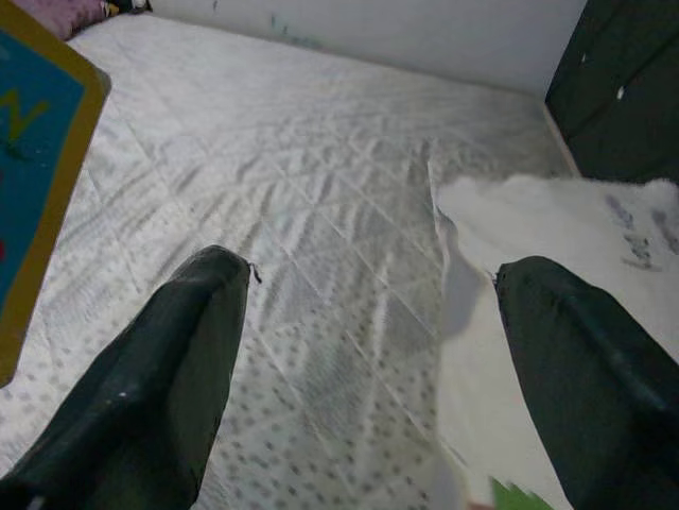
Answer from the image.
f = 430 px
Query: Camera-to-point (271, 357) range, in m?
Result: 0.465 m
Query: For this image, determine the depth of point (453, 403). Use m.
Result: 0.360 m
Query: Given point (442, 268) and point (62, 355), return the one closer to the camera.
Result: Point (62, 355)
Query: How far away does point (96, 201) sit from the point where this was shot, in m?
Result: 0.623 m
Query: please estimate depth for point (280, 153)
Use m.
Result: 0.798 m
